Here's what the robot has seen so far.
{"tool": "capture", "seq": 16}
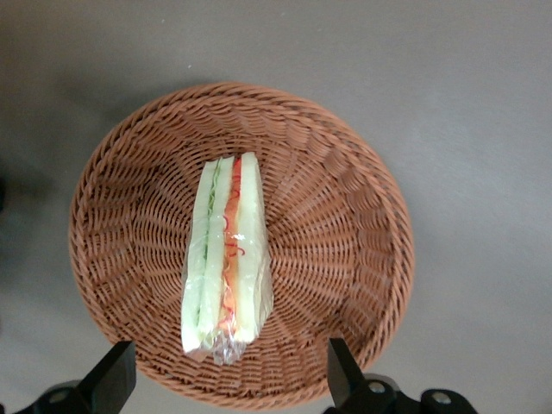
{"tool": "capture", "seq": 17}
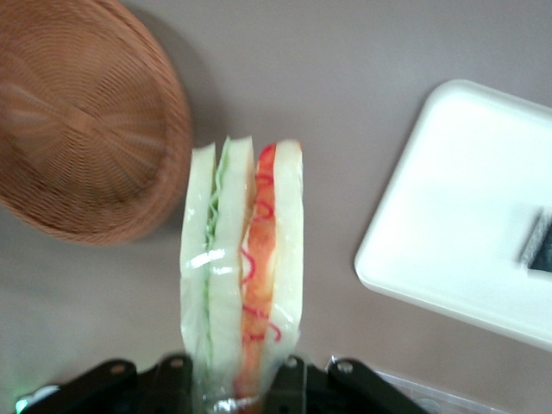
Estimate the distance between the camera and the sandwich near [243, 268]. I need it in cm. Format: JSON {"result_cm": 11.3}
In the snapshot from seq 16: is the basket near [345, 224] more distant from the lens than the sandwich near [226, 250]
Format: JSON {"result": true}
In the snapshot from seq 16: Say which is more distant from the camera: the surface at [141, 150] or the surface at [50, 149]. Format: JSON {"result": "surface at [50, 149]"}
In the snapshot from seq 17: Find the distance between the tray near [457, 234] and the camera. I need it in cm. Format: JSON {"result_cm": 41.2}
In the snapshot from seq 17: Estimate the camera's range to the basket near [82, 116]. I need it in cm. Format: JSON {"result_cm": 40.5}
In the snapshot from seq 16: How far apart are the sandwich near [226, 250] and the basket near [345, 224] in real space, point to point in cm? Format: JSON {"result_cm": 12.1}
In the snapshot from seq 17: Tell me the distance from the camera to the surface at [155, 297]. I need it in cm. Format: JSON {"result_cm": 50.4}
